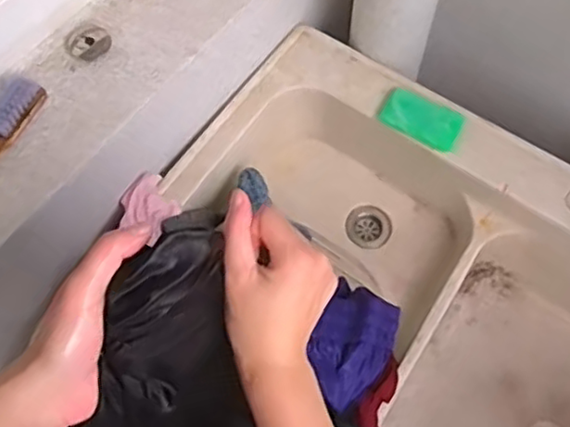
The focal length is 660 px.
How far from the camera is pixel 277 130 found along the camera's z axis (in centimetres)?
91.5

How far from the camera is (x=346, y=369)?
28.31 inches

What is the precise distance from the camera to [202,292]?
0.43m

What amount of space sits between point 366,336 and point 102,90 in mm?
395

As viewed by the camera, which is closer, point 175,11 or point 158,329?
point 158,329

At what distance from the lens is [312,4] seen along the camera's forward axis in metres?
0.89

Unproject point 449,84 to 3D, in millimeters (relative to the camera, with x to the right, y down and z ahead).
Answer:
(263, -207, 1022)

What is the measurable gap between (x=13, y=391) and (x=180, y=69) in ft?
1.44

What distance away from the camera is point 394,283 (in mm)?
891

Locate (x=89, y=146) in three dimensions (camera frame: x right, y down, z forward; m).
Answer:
(-0.206, -0.073, 0.694)

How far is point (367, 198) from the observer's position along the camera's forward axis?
0.95 metres

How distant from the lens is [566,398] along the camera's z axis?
90.1cm

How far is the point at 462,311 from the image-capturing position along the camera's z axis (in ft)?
3.08

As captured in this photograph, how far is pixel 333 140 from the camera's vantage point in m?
0.95

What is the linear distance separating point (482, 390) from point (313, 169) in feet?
1.23

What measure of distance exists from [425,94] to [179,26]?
338 mm

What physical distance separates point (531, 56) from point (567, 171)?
0.18m

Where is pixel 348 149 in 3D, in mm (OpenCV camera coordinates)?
(93, -97, 957)

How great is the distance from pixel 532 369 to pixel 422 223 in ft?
0.78
